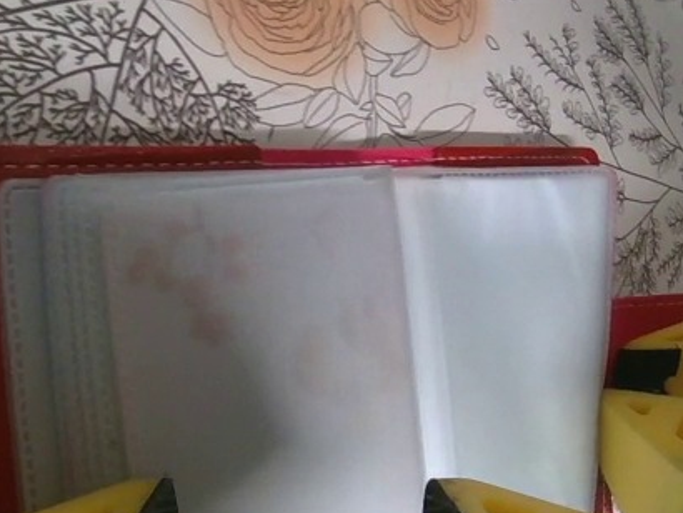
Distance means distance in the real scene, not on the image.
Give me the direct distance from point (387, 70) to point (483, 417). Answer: ~0.08 meters
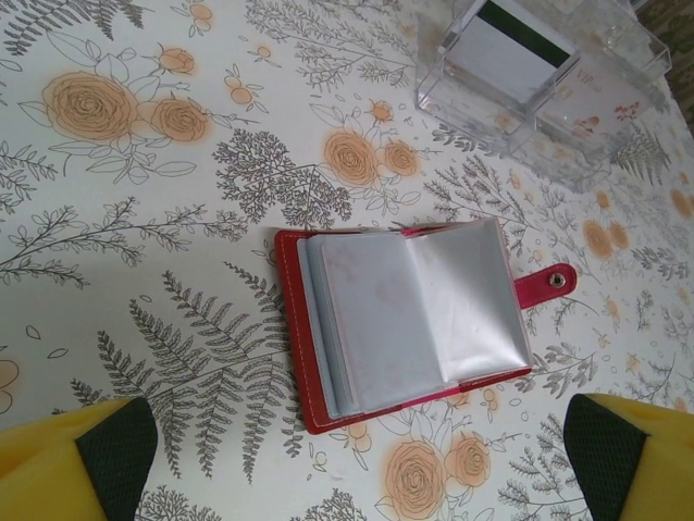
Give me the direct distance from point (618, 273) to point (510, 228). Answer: ~0.14 meters
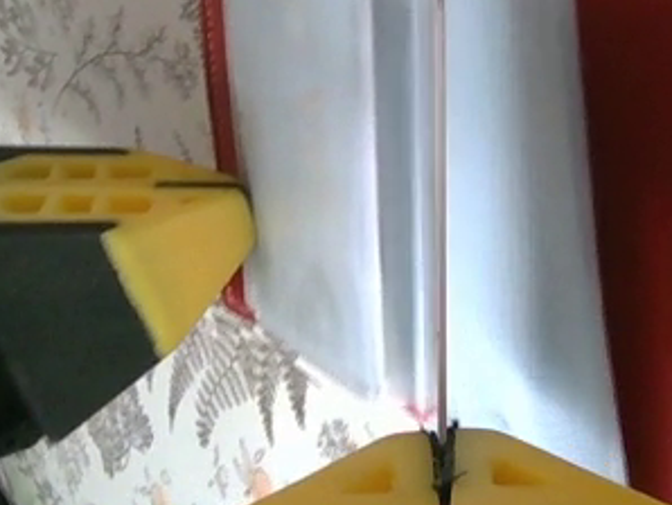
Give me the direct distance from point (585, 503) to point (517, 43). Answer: ~0.08 meters
